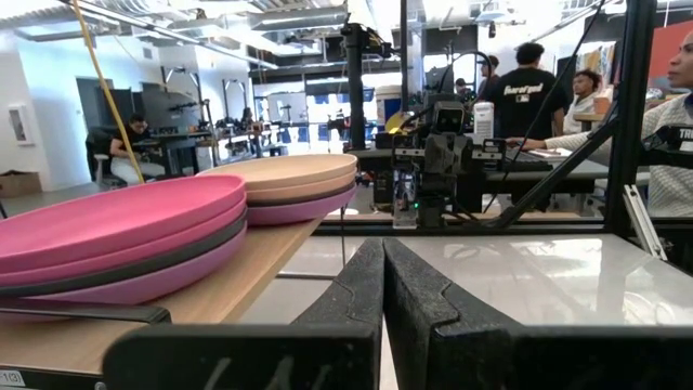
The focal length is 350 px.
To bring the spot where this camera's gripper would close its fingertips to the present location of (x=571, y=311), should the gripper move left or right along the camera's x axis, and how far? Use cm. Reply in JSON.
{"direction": "right", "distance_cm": 27.0}

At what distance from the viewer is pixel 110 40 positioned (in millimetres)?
4495

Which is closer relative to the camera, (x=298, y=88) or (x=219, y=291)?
(x=219, y=291)

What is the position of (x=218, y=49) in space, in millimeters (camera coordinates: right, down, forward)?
(-1780, -2022, 4729)

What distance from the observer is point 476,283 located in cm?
52.6

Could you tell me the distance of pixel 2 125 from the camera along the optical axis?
14.620 ft

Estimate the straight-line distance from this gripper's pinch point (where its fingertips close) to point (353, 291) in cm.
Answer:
4.0

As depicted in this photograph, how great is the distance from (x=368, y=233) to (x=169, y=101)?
3840 millimetres

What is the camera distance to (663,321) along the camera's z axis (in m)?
0.407

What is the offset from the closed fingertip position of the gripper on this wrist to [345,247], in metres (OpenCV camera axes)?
(-0.017, 0.078, 0.589)

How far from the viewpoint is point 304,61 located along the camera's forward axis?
492.7cm

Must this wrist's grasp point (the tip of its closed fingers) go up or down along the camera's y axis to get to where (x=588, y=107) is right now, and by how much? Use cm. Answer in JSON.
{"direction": "up", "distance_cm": 69.3}

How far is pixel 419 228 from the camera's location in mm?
742

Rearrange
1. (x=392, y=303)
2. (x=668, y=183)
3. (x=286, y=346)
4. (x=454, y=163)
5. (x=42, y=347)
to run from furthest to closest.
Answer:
(x=668, y=183), (x=454, y=163), (x=42, y=347), (x=392, y=303), (x=286, y=346)

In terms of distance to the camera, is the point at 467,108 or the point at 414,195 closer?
the point at 467,108

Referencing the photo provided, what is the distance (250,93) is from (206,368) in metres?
5.257

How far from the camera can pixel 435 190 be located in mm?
734

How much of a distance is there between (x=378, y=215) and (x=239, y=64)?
483.0 cm

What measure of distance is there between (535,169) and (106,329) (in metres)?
1.058

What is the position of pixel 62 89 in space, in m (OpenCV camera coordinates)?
(-3.876, -1.471, 4.680)

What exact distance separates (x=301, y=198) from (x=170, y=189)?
126 mm

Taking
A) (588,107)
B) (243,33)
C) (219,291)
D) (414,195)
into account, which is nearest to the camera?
(219,291)

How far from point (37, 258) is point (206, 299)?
0.091 meters

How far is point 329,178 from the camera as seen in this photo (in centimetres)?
36.3

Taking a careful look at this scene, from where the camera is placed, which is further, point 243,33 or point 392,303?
point 243,33

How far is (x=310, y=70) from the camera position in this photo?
15.754 ft

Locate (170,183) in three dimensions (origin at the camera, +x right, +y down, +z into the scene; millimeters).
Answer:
(-176, -14, 343)
